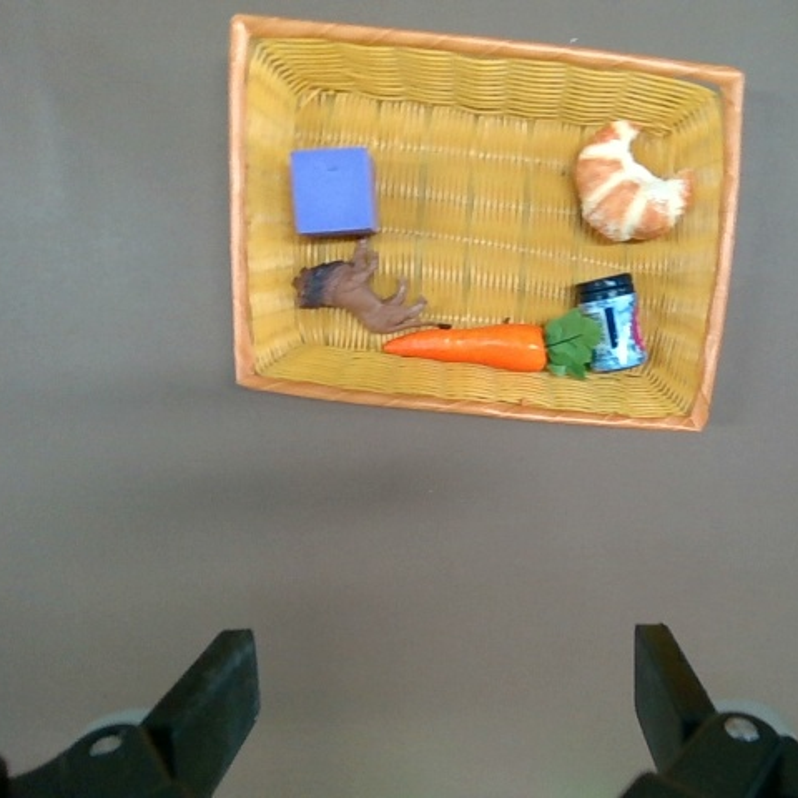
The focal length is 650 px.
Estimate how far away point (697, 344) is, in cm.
54.4
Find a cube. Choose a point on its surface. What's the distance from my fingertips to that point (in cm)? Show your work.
Where the fingertips would meet: at (448, 635), depth ≈ 16.4 cm
Cube: at (333, 182), depth ≈ 50.0 cm
Ahead = object depth - fingertip depth = 50.0 - 16.4 = 33.6 cm
Right of the fingertips ≈ -11.2 cm
Down from the fingertips ≈ -23.1 cm
Straight-line distance = √(ahead² + right² + down²) = √(33.6² + (-11.2)² + (-23.1)²) = 42.3 cm
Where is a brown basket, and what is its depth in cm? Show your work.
Location: (474, 125)
Edges: (231, 202), (730, 249)
Size in the image = √((730 - 231)² + (249 - 202)²) = 501 px
Real size ≈ 39.5 cm
Distance from the camera = focal length × real size / size in the image = 650 × 39.5 / 501 = 51.2 cm
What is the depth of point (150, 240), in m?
0.568
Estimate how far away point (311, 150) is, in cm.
49.5
